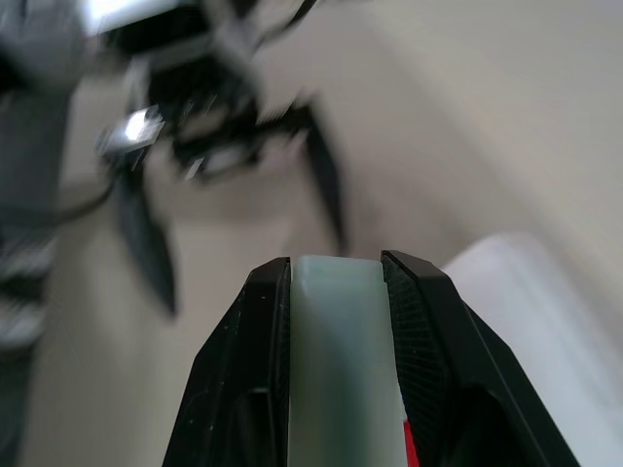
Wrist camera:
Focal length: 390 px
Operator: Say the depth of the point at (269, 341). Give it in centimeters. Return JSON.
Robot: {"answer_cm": 6.4}
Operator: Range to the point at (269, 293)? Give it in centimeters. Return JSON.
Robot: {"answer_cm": 7.6}
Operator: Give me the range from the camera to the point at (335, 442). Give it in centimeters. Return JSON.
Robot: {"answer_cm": 8.1}
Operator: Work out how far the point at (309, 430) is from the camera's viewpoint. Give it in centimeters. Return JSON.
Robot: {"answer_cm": 8.3}
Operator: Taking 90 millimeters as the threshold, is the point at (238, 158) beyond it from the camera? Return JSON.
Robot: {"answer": true}
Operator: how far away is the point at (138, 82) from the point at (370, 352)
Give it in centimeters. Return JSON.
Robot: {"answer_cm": 14.3}
